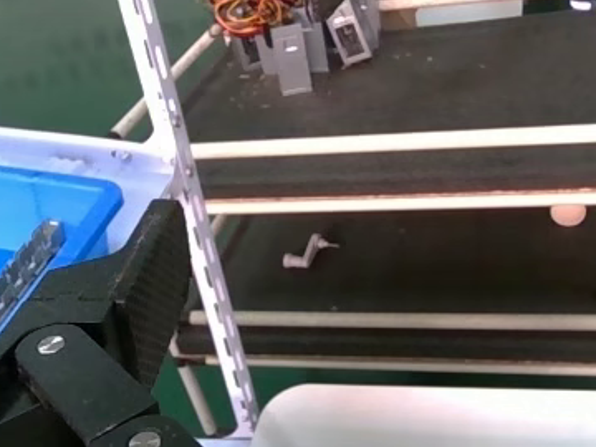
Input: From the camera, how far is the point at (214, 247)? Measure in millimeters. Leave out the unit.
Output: 735
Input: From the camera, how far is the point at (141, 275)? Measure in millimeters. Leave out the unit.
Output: 132
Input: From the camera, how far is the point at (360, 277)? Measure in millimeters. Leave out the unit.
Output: 1517
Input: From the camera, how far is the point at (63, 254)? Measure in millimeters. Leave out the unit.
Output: 519
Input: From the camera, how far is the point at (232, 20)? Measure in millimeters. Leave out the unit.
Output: 1452
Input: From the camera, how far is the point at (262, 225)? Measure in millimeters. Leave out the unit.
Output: 1676
